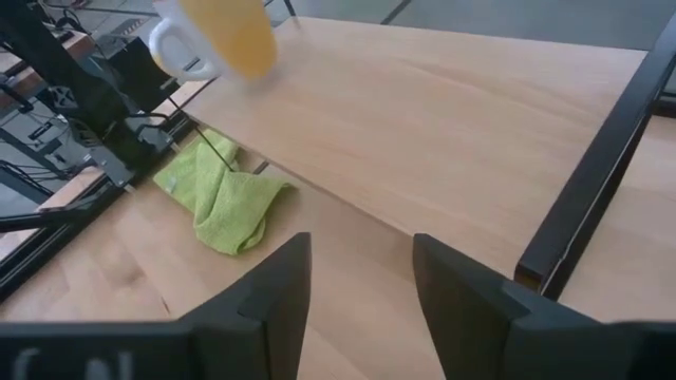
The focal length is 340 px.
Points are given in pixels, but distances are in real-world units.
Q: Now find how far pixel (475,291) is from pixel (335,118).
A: That's roughly 0.251m.
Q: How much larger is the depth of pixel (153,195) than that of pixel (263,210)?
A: 0.154m.
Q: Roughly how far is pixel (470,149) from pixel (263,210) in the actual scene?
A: Just about 0.299m.
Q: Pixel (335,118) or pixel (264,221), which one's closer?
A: Closer: pixel (335,118)
